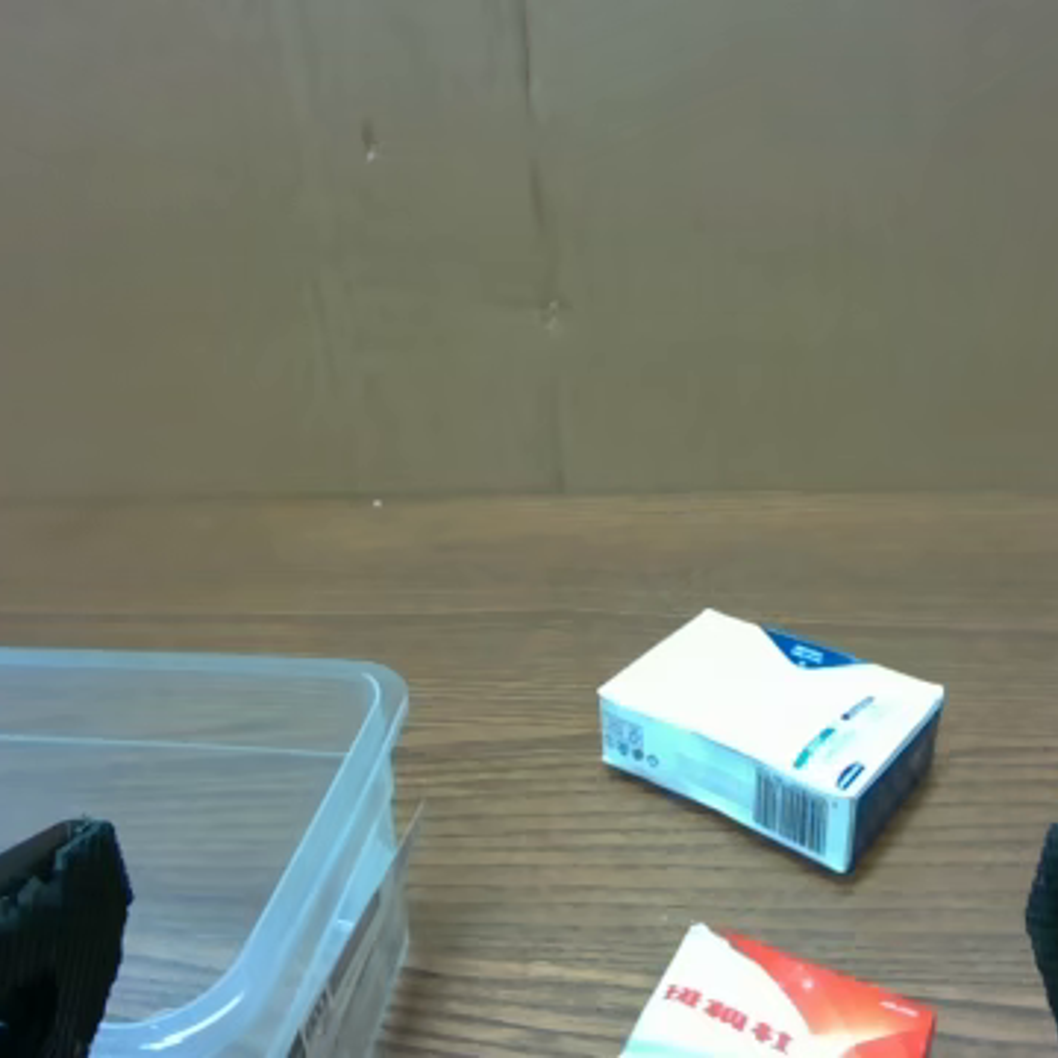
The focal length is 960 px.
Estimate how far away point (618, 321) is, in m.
0.59
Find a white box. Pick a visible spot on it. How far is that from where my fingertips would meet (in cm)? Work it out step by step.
Where the fingertips would meet: pixel (562, 875), depth ~ 9.5 cm
White box: pixel (780, 730), depth ~ 34.3 cm
Ahead = object depth - fingertip depth = 34.3 - 9.5 = 24.8 cm
Right of the fingertips ~ 7.8 cm
Down from the fingertips ~ 3.9 cm
Total distance = sqrt(ahead**2 + right**2 + down**2) = sqrt(24.8**2 + 7.8**2 + 3.9**2) = 26.3 cm
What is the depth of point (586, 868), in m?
0.34
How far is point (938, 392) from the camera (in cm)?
58.4
